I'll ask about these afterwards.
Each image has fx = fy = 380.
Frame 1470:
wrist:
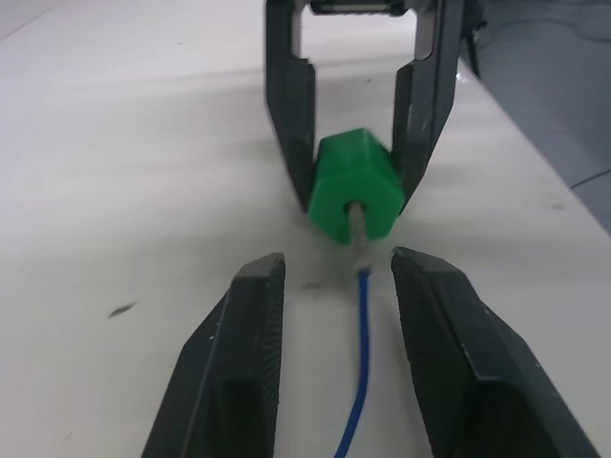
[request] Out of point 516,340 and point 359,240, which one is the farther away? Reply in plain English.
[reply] That's point 359,240.
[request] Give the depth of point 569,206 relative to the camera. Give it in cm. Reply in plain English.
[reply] The depth is 13.9 cm.
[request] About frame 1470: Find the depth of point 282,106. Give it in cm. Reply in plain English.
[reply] Around 11.9 cm.
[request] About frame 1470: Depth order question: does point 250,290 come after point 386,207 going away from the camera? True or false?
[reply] False.
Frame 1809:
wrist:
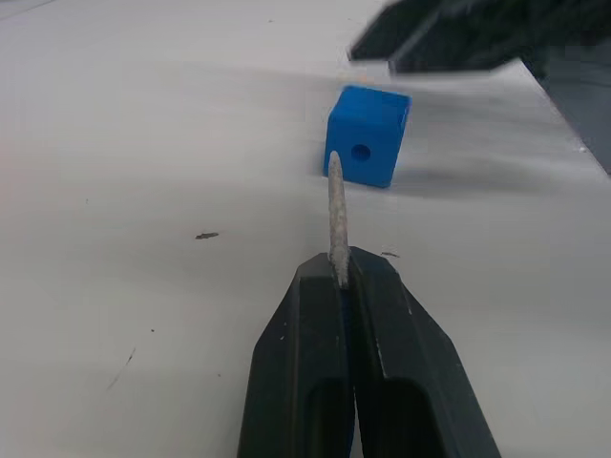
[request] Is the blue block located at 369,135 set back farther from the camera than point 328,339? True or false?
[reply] True.
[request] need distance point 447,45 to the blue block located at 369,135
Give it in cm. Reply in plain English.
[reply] It comes to 4.0 cm.
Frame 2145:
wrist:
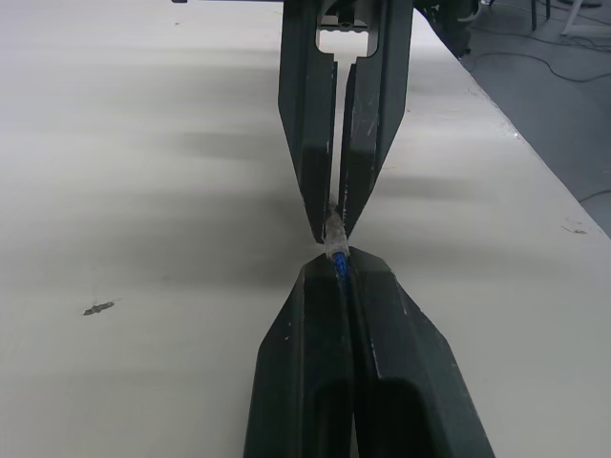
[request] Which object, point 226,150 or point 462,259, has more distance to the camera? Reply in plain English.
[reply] I'd go with point 226,150.
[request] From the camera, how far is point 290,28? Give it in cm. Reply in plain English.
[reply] Depth: 10.4 cm.
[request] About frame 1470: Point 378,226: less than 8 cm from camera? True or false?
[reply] False.
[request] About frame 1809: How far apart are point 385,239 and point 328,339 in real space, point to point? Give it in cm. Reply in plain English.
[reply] 7.5 cm or so.
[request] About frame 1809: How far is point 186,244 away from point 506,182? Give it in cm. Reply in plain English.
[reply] They're about 13.4 cm apart.
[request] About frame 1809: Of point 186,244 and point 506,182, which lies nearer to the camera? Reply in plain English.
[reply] Point 186,244 sits closer.
